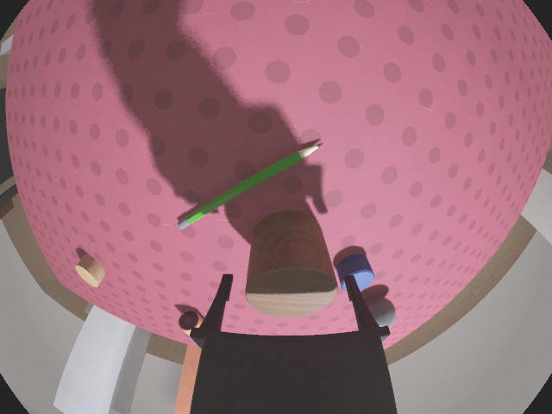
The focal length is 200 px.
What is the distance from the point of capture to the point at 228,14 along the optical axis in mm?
77

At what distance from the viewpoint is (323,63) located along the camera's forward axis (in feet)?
0.314

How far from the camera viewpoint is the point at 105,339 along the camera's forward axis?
0.835m

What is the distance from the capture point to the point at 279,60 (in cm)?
9.6

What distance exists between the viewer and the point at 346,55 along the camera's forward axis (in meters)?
0.092

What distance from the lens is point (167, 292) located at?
0.213 meters

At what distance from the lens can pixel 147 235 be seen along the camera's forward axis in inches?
6.44

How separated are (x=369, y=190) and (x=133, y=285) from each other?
30.1 centimetres

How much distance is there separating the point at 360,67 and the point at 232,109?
8.5 cm

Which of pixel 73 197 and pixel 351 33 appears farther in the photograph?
pixel 73 197

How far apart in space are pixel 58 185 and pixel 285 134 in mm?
256

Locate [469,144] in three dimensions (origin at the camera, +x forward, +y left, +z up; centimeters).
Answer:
(11.5, -17.6, 5.7)

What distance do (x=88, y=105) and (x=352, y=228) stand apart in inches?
9.71

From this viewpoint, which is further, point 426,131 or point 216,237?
point 216,237

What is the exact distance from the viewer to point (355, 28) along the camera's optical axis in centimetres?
8.1

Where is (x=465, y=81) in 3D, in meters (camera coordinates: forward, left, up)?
(0.087, -0.155, 0.103)

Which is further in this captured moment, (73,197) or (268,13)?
(73,197)
